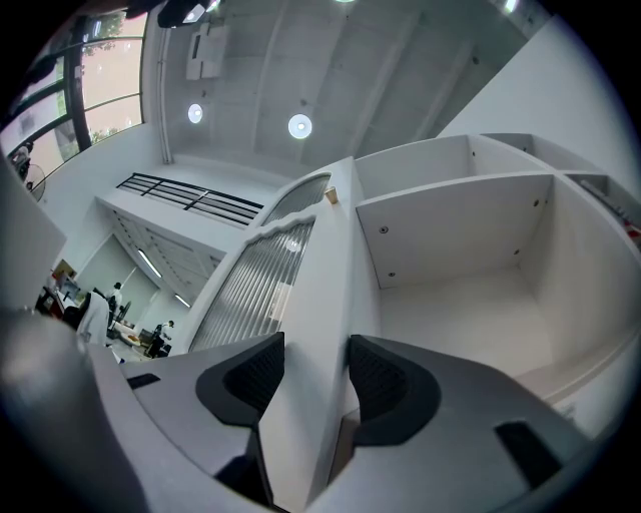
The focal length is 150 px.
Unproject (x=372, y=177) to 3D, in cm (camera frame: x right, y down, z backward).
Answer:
(18.4, -27.7, -44.9)

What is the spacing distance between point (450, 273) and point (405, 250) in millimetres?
135

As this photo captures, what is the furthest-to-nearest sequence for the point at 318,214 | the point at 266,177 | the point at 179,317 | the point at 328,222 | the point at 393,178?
the point at 179,317 → the point at 266,177 → the point at 393,178 → the point at 318,214 → the point at 328,222

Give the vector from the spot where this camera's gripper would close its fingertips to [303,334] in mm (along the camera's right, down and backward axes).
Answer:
(-3, 8, -12)

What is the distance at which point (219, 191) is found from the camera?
266.6 centimetres

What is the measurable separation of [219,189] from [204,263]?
162.3 cm

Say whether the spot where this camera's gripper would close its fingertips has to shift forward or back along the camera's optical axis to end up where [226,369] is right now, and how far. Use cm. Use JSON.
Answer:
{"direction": "back", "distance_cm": 5.2}

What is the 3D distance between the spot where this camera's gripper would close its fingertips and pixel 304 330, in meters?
0.015

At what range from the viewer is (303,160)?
368.1cm

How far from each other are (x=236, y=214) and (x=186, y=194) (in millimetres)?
1324

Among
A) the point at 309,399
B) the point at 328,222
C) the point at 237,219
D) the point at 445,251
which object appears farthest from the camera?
the point at 237,219

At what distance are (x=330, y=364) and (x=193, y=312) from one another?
25.4 cm

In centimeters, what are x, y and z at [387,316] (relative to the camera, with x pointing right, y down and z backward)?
(16.1, 12.6, -31.7)

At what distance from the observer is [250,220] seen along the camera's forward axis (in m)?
2.412

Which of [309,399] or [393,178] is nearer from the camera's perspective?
[309,399]

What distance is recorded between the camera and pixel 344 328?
113mm

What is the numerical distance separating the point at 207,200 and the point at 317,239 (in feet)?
10.511

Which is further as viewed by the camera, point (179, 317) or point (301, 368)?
point (179, 317)

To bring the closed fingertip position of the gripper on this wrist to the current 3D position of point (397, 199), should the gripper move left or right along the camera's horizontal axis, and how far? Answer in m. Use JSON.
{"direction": "right", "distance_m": 0.127}

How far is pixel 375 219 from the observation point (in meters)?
0.235

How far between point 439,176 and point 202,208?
3138 millimetres

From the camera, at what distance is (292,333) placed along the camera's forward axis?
0.122 m

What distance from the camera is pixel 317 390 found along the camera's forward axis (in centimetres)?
9.1

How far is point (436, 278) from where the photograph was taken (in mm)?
292

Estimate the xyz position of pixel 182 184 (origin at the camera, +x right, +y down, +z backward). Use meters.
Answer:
(-2.860, -1.635, -2.403)

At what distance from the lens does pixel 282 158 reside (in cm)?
356.9

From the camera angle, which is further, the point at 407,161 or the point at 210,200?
the point at 210,200
